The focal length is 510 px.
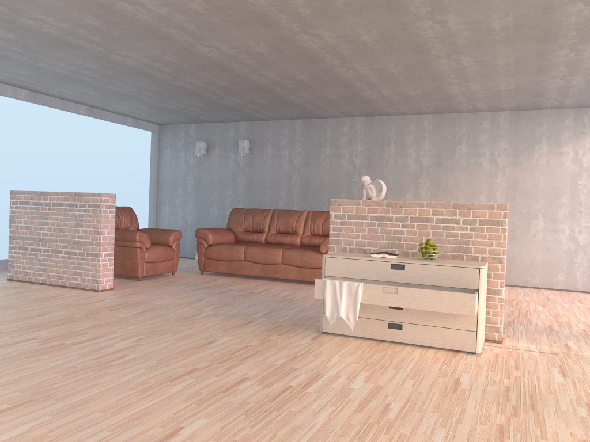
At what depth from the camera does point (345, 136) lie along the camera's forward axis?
8162 mm

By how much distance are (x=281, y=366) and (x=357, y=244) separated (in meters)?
1.52

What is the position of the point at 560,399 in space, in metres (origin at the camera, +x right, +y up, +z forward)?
(1.40, -0.94, 2.70)

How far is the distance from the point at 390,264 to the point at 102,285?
3.29 metres

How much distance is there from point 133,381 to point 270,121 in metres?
6.52

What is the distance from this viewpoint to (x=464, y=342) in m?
3.52

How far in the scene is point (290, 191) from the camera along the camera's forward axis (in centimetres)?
855

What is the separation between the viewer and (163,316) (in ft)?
14.3

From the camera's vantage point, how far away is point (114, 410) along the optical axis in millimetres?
2330

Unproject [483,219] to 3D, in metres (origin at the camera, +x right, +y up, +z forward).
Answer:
(1.44, 0.01, 3.90)

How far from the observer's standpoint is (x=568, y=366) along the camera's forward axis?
10.9ft

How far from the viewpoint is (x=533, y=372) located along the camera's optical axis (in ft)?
10.4

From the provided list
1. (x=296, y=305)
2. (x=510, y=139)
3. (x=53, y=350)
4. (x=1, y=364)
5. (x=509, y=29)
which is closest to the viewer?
(x=1, y=364)

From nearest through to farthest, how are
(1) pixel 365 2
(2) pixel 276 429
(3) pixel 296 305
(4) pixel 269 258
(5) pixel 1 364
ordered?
(2) pixel 276 429 < (5) pixel 1 364 < (1) pixel 365 2 < (3) pixel 296 305 < (4) pixel 269 258

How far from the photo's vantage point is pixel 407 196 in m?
7.77

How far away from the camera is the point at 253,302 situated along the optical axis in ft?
17.0

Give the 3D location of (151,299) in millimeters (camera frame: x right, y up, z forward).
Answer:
(-1441, -788, 5122)

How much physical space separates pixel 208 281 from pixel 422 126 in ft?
12.8

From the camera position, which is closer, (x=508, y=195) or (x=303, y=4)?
(x=303, y=4)

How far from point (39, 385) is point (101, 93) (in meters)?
5.35

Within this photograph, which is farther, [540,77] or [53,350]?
[540,77]

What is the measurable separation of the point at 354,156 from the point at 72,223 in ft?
14.2

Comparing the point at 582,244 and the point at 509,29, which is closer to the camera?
the point at 509,29
